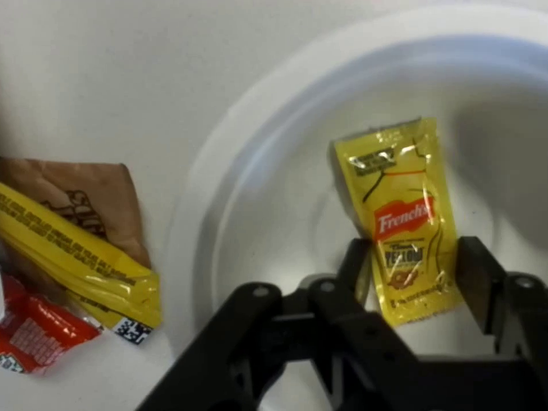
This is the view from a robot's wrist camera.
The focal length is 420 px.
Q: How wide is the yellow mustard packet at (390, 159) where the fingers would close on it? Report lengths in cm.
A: About 3.4 centimeters.
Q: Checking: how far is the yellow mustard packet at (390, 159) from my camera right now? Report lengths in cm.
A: About 15.7 centimeters.
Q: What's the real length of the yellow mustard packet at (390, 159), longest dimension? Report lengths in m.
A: About 0.079 meters.
